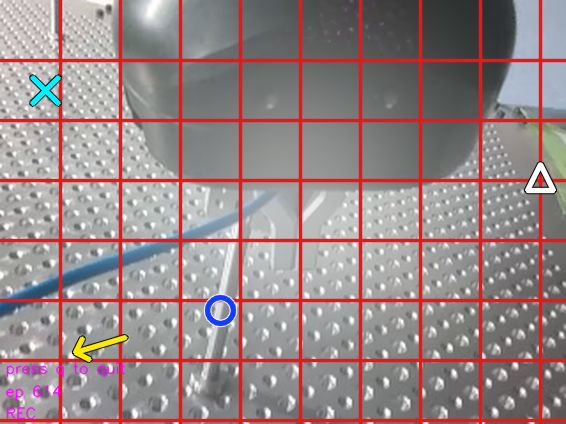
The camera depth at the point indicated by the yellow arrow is 262 millimetres.
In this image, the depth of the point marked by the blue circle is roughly 235 millimetres.
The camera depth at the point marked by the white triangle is 568 millimetres.
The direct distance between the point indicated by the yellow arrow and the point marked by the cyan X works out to 312 millimetres.
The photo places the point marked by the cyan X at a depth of 488 millimetres.
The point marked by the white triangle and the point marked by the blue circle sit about 448 millimetres from each other.
